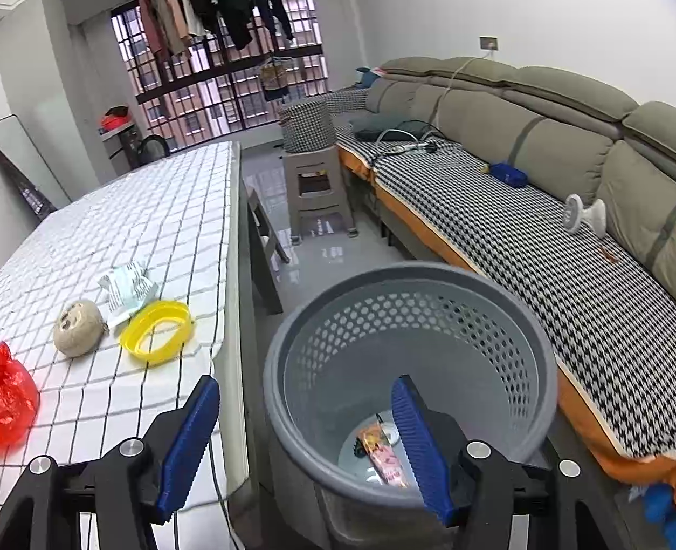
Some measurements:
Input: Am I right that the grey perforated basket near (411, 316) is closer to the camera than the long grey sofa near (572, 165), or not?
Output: yep
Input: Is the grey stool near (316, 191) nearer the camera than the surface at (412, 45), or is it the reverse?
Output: the grey stool near (316, 191)
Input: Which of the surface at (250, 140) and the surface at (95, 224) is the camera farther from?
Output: the surface at (250, 140)
